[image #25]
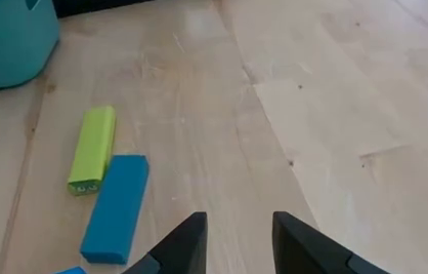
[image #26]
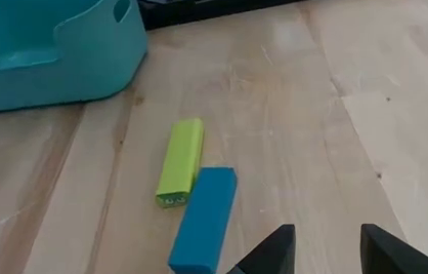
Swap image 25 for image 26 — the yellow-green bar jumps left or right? Right.
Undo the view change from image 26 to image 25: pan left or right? Left.
